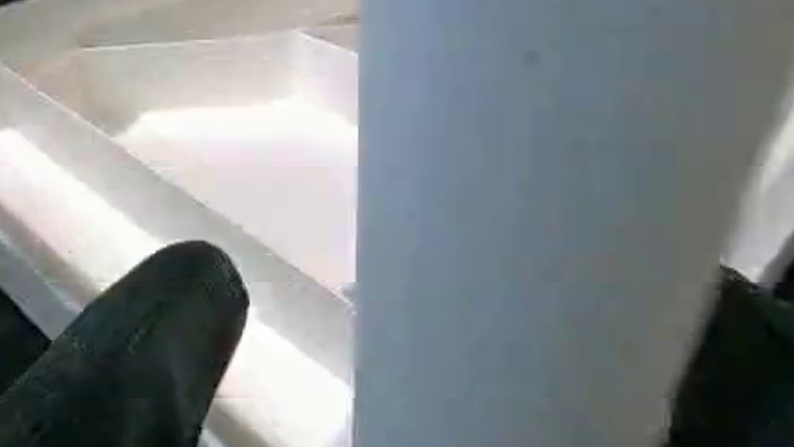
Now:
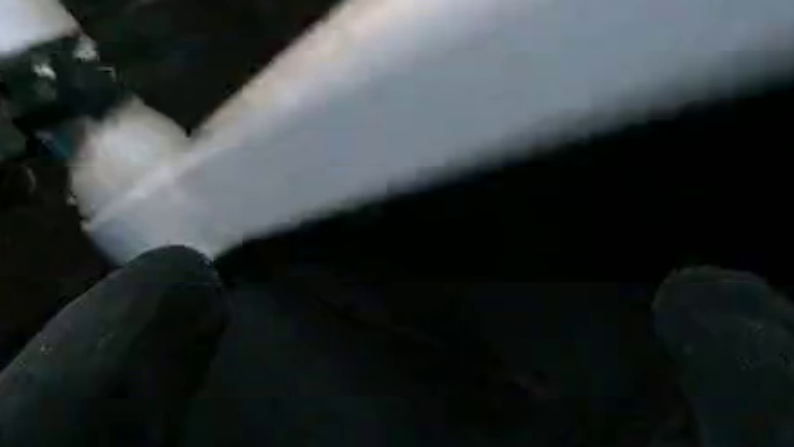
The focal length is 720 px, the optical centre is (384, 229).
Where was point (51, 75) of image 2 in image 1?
moved
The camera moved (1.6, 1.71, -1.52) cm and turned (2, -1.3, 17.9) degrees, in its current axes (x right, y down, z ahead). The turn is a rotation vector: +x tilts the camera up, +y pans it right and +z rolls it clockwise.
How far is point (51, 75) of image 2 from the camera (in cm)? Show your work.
Match in image 1: it moved, so can't triangulate
Estimated depth: about 23.1 cm
